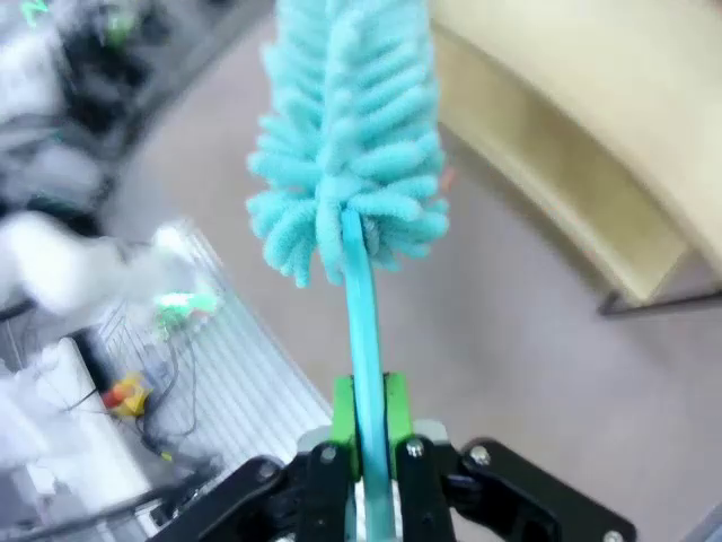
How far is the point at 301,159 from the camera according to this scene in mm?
136

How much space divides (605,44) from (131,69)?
2.303m

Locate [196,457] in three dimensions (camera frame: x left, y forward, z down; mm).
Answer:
(369, 798, 400)

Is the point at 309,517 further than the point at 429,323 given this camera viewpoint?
No

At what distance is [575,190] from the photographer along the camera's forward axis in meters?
0.353

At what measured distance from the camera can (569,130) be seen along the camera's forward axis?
0.361 meters

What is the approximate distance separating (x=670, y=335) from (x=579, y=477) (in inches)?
9.01

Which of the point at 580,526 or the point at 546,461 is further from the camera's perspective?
the point at 546,461

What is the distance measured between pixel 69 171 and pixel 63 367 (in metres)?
1.458

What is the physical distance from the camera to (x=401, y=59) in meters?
0.131

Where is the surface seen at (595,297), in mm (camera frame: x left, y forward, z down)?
(-309, 479, 25)

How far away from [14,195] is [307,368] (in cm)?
204.5

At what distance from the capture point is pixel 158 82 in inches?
72.28

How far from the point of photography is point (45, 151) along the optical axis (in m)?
1.599

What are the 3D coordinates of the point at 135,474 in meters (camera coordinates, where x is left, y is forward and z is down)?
(0.502, 0.733, 0.435)

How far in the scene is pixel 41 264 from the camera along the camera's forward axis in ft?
1.578

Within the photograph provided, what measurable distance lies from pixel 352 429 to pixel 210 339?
77.9 centimetres

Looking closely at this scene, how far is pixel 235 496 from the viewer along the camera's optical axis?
0.085 metres

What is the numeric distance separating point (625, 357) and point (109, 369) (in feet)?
3.667

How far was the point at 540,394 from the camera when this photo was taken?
486mm

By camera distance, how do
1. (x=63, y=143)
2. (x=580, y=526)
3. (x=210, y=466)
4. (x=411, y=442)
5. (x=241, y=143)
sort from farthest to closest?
(x=63, y=143)
(x=210, y=466)
(x=241, y=143)
(x=411, y=442)
(x=580, y=526)

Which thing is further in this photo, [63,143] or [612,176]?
[63,143]

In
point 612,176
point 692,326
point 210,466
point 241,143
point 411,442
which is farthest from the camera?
point 210,466
